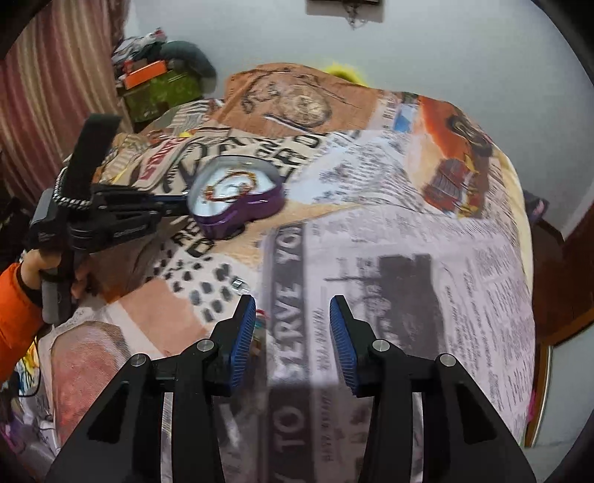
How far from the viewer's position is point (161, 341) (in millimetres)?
125

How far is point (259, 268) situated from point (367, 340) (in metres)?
0.097

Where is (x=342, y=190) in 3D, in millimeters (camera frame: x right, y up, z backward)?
(58, 61, -245)

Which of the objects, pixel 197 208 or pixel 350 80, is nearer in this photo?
pixel 197 208

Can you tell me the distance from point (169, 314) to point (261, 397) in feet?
0.271

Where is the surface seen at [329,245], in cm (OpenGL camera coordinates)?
(3.0, 0.0, -17.2)

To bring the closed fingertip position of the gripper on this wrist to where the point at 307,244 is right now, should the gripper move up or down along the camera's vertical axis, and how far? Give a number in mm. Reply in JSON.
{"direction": "up", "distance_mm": 37}

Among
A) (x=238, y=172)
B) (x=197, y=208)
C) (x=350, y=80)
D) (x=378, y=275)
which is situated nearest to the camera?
(x=378, y=275)

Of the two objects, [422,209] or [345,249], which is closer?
[345,249]

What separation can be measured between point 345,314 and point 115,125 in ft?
0.615

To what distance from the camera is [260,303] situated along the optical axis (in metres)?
0.147

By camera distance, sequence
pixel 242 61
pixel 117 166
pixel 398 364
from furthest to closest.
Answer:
pixel 242 61, pixel 117 166, pixel 398 364

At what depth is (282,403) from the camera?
0.345 ft

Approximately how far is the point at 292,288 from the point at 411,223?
13.0 cm

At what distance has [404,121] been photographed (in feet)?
1.603

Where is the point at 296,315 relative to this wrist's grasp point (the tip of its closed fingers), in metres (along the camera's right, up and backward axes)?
(0.003, -0.008, -0.014)

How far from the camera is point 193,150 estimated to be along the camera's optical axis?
301 millimetres

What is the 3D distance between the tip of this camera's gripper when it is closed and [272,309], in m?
0.021

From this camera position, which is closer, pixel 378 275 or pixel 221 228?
pixel 378 275

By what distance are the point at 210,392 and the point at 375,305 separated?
0.125 meters

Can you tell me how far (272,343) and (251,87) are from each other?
565 mm

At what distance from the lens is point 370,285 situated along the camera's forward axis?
0.159 m

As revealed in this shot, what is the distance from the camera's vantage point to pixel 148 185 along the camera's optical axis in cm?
27.0

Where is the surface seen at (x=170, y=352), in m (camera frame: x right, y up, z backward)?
(-0.076, -0.068, -0.121)

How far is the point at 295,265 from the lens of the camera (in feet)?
0.534

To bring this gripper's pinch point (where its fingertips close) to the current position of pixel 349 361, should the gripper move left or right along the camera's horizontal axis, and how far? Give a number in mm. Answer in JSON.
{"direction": "right", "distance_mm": 21}

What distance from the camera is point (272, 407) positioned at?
103 mm
